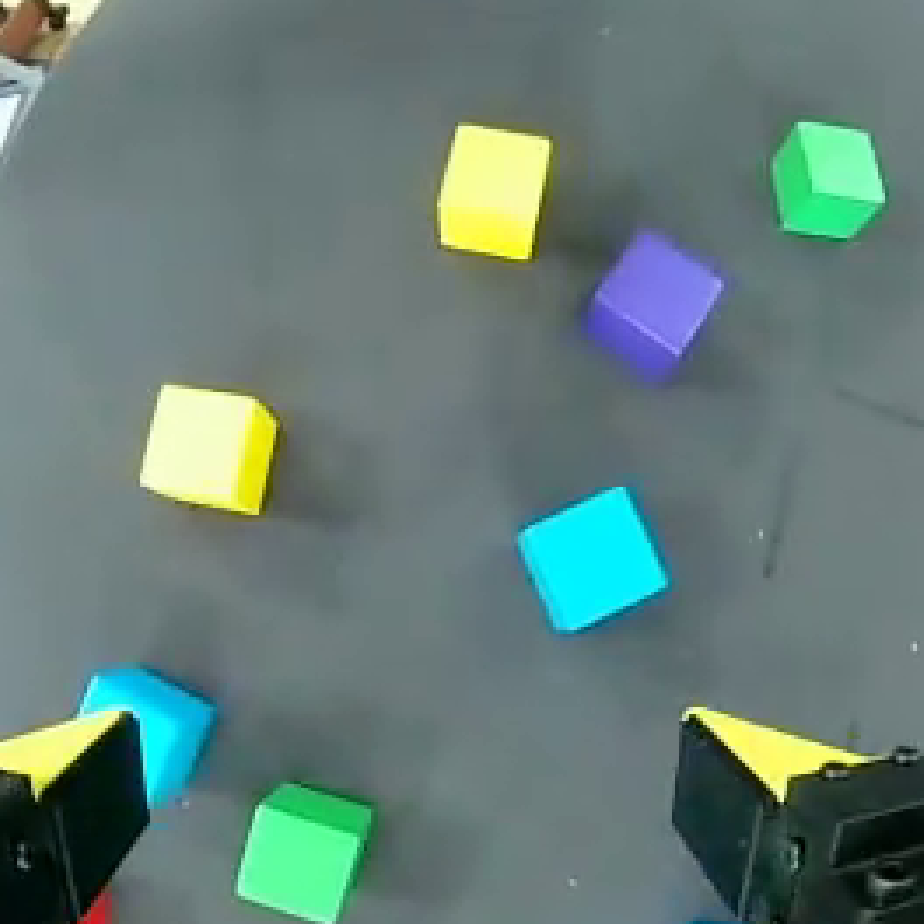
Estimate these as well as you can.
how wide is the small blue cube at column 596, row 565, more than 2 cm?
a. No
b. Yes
b
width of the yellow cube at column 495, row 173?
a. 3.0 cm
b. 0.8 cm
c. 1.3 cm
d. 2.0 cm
a
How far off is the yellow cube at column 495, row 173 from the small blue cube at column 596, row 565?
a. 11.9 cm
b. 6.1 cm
a
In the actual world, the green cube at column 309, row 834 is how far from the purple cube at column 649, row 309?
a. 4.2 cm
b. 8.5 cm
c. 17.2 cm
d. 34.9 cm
c
